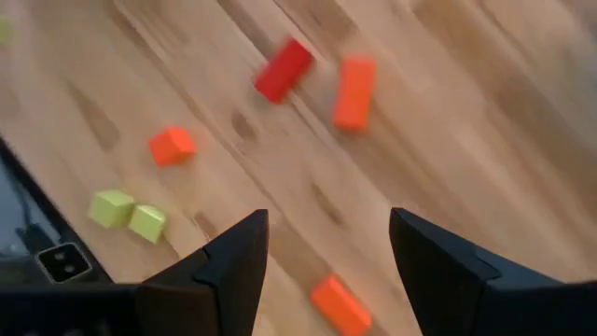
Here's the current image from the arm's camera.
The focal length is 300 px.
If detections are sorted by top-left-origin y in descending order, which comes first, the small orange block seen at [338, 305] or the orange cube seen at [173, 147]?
the small orange block
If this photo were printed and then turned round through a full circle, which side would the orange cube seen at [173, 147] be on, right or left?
left
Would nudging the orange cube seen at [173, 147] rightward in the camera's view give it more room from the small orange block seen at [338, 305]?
no
